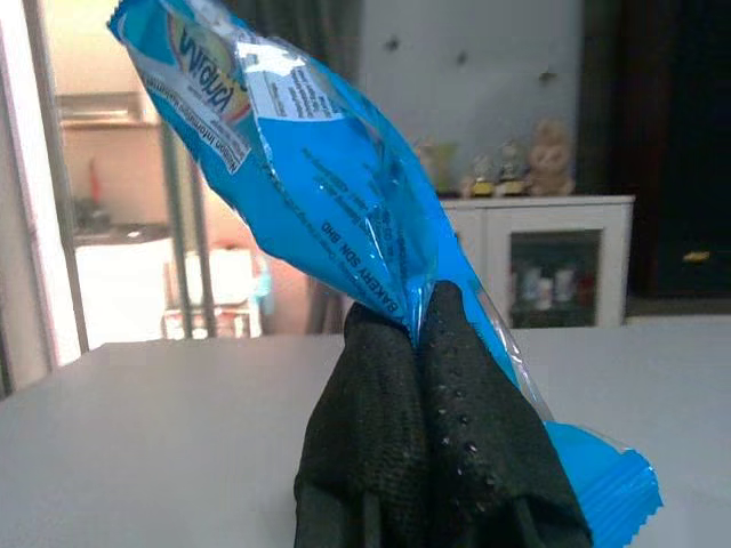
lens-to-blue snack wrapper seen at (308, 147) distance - 10.9cm
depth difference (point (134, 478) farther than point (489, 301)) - 22.3cm
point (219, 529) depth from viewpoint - 28.8cm
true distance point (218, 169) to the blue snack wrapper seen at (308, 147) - 2.4cm
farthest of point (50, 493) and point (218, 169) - Point (50, 493)
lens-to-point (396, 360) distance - 7.0cm
